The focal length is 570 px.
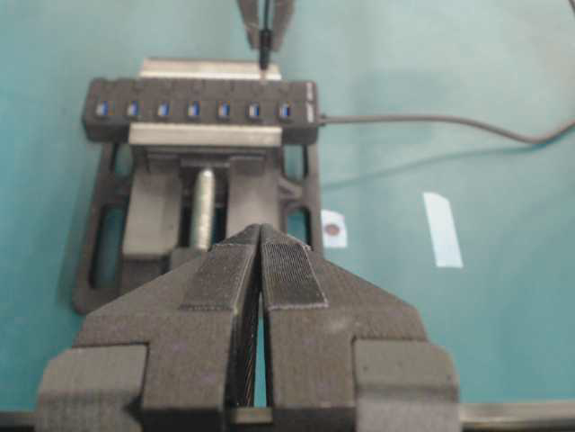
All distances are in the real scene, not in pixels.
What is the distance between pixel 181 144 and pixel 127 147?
0.278 feet

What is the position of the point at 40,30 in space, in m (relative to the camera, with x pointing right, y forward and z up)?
(-0.210, 0.503, 0.161)

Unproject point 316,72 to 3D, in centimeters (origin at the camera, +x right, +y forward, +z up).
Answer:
(3.3, 48.9, 11.9)

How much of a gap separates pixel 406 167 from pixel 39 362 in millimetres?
288

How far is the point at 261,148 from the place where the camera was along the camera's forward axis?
37.7 centimetres

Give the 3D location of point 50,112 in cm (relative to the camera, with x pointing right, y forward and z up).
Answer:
(-18.0, 45.2, 7.9)

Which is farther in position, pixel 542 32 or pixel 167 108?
pixel 542 32

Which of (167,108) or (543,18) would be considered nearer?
(167,108)

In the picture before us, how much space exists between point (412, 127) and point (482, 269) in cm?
13.1

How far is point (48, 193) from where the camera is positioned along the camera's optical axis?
0.409 m

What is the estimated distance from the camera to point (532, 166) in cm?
44.4

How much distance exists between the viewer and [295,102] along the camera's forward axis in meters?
0.396

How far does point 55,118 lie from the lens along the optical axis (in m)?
0.448

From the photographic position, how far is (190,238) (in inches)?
14.06

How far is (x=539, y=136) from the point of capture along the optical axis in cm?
45.9

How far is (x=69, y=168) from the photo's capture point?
0.422m

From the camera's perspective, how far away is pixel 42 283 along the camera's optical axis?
371mm

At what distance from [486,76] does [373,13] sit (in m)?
0.121

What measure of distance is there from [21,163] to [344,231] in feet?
0.798

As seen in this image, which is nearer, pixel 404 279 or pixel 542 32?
pixel 404 279

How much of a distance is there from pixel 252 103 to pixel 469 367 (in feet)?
0.728
